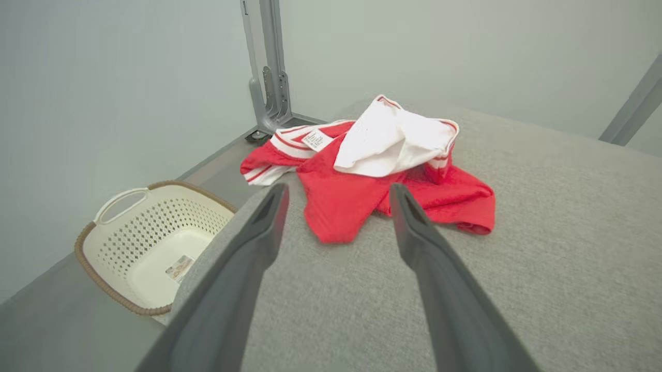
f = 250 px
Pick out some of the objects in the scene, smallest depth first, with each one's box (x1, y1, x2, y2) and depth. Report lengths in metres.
1. red and white shirt: [240, 121, 495, 243], 0.247 m
2. white plastic laundry basket: [74, 181, 236, 316], 0.602 m

